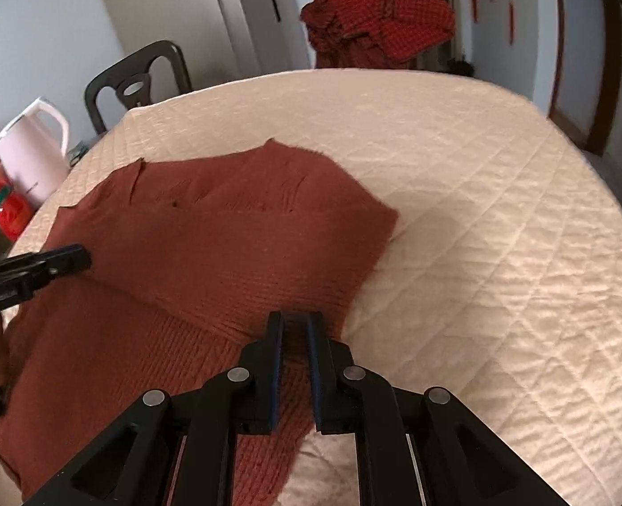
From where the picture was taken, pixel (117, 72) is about 549mm away.
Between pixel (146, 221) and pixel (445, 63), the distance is 3511mm.
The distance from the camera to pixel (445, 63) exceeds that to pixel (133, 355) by 2223mm.
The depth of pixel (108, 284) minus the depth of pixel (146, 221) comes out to -39mm.
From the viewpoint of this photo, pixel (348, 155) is 231mm away.
